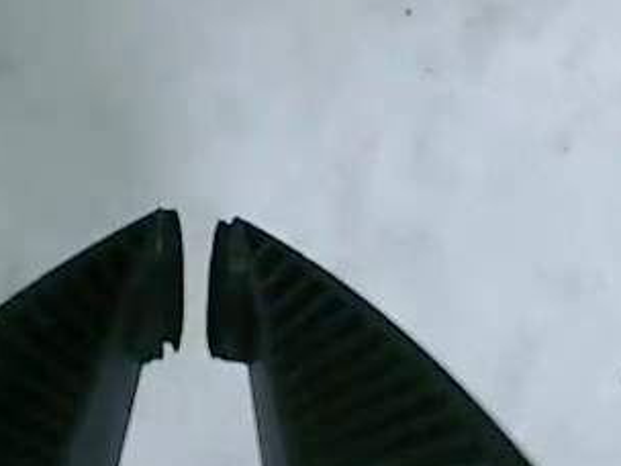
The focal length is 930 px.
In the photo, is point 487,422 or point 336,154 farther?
point 336,154

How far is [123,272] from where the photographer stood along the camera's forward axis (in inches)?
4.80

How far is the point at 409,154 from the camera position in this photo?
18.0cm

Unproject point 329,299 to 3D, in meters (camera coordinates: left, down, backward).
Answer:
(-0.002, 0.008, -0.117)

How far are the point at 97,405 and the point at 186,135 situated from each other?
0.087 meters

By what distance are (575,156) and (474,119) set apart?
0.064 ft

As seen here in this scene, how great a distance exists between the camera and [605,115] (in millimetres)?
182

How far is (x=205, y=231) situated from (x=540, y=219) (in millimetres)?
63

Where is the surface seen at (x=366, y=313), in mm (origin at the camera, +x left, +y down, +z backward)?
(-7, 10, -115)

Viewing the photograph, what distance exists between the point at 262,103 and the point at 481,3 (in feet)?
0.154

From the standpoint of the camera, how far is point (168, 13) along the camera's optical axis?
178 mm

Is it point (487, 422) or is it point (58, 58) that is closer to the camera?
point (487, 422)

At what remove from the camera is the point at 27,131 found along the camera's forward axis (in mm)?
175

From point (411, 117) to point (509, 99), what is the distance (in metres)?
0.019

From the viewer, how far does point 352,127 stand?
17.9cm

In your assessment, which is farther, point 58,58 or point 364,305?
point 58,58

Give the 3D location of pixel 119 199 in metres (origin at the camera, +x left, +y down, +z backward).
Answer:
(0.036, -0.006, -0.176)

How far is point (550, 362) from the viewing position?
0.589ft

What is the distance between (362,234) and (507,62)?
1.72 inches

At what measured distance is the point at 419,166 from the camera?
18.0 cm

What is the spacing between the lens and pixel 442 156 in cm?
18.0
